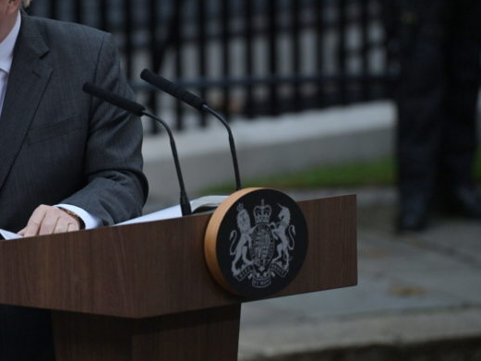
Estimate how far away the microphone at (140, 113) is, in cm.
892.7
